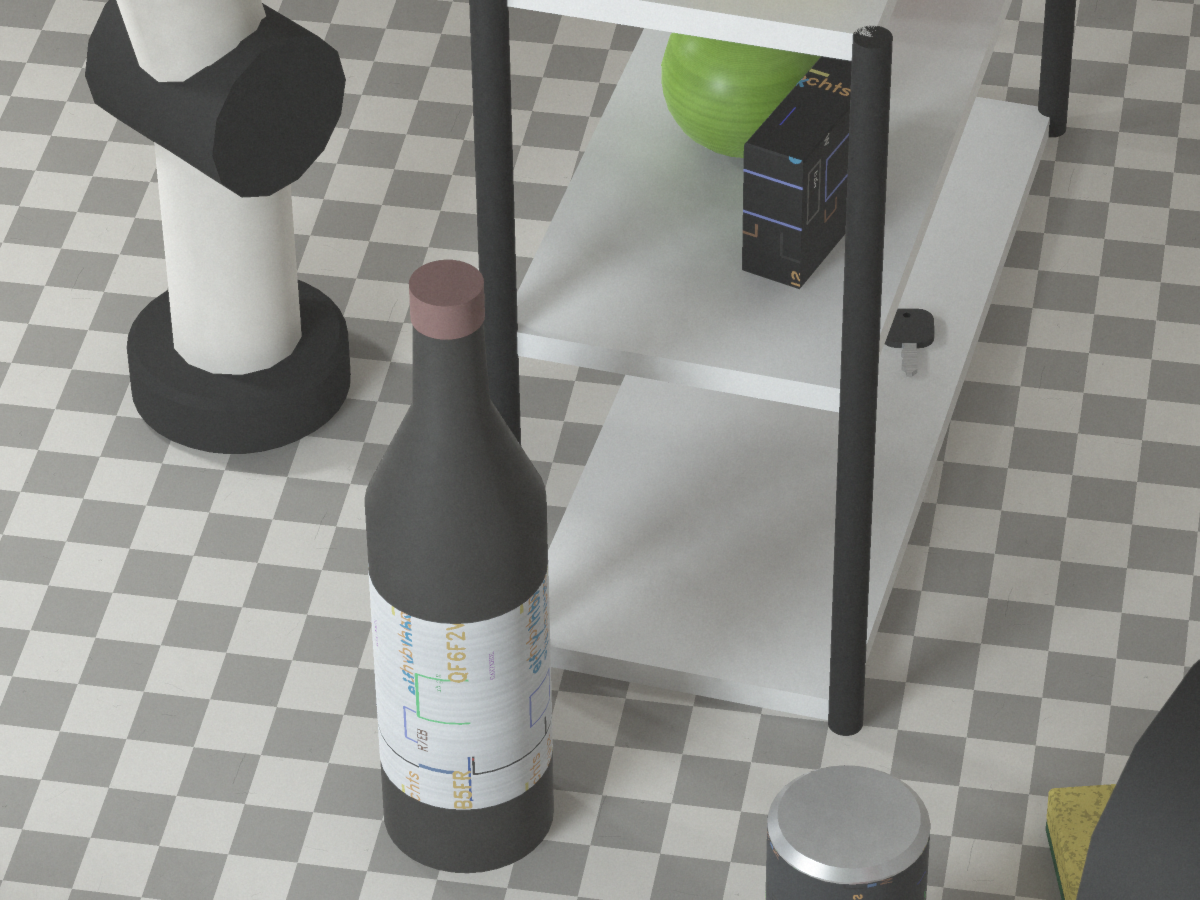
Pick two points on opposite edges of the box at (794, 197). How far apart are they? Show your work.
Actual size ~ 8.9 cm
Edge pixels: (791, 286), (798, 82)
Size in pixels = sqrt((798 - 791)**2 + (286 - 82)**2) = 204 px
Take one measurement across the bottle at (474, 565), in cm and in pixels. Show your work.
Actual size ~ 7.5 cm
Edge pixels: (368, 569), (547, 563)
Size in pixels = sqrt((547 - 368)**2 + (569 - 563)**2) = 179 px
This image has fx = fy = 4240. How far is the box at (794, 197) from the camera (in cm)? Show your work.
Distance from the camera = focal length * actual size / size in pixels = 4240 * 8.9 / 204 = 185.0 cm
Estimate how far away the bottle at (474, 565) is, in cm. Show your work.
Distance from the camera = focal length * actual size / size in pixels = 4240 * 7.5 / 179 = 177.7 cm
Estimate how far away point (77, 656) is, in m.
1.97
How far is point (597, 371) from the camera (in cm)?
211.9
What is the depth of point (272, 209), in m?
2.01
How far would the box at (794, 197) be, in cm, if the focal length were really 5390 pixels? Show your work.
Distance from the camera = focal length * actual size / size in pixels = 5390 * 8.9 / 204 = 235.2 cm
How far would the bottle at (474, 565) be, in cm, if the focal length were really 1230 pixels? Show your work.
Distance from the camera = focal length * actual size / size in pixels = 1230 * 7.5 / 179 = 51.5 cm
